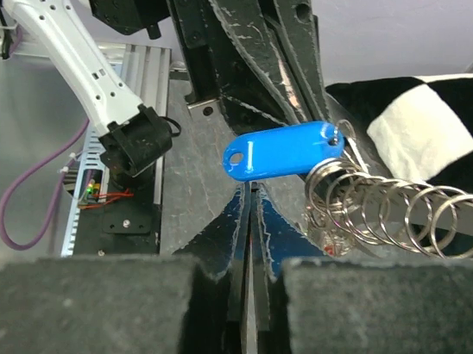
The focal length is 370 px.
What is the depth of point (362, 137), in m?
0.76
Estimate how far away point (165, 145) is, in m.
0.51
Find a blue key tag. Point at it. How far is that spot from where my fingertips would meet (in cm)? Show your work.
Where the fingertips would meet: at (250, 190), depth ≈ 15.0 cm
Blue key tag: at (278, 152), depth ≈ 13.8 cm
Ahead = object depth - fingertip depth = 13.8 - 15.0 = -1.2 cm
Right of the fingertips ≈ 1.0 cm
Down from the fingertips ≈ -1.5 cm
Distance = √(ahead² + right² + down²) = √((-1.2)² + 1.0² + (-1.5)²) = 2.2 cm
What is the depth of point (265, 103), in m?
0.18
